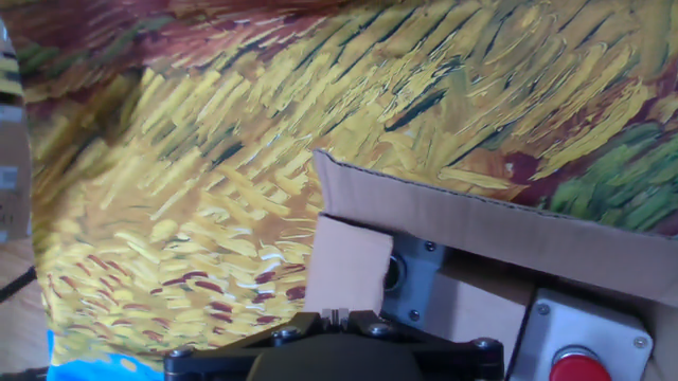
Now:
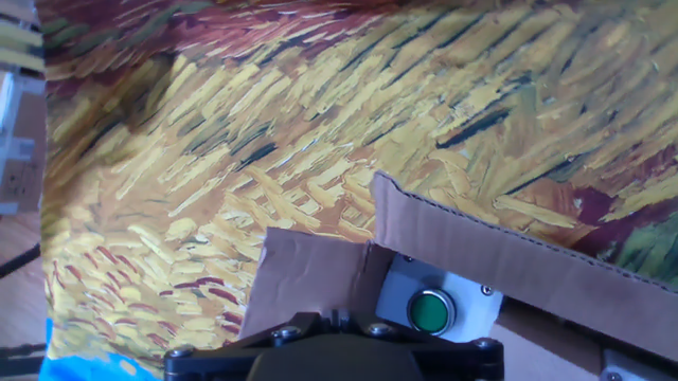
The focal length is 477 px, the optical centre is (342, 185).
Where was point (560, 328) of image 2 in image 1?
[499, 275]
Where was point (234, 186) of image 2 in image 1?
[209, 185]
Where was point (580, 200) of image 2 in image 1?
[511, 164]
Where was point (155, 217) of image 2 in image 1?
[138, 222]
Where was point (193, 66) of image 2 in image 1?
[160, 78]
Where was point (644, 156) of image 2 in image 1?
[562, 119]
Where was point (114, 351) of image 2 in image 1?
[114, 351]
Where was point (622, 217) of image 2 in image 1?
[548, 174]
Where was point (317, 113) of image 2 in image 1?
[277, 111]
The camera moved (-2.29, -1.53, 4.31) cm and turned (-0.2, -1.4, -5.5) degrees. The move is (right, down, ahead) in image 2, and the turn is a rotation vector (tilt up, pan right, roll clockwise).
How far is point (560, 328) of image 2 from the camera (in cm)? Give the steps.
In image 1: (499, 275)
Lens distortion: small
With the camera's turn undone = (499, 275) rotated by (0.2, 1.4, 5.5) degrees = (503, 289)
Disparity in x = 503 - 560 = -57 px
Pixels from centre = 503 - 342 = 161 px
Depth = (focal length × move right - pixels from centre × move ahead) / disparity = (477 × (-2.29) - 161 × 4.31) / (-57) = (-1092.33 - 693.91) / (-57) = -1786.24 / (-57) = 31.3 cm
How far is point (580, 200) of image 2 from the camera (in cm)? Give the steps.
In image 1: (511, 164)
Lens distortion: small
With the camera's turn undone = (511, 164) rotated by (0.2, 1.4, 5.5) degrees = (526, 179)
Disparity in x = 526 - 580 = -54 px
Pixels from centre = 526 - 342 = 184 px
Depth = (focal length × move right - pixels from centre × move ahead) / disparity = (477 × (-2.29) - 184 × 4.31) / (-54) = (-1092.33 - 793.04) / (-54) = -1885.37 / (-54) = 34.9 cm
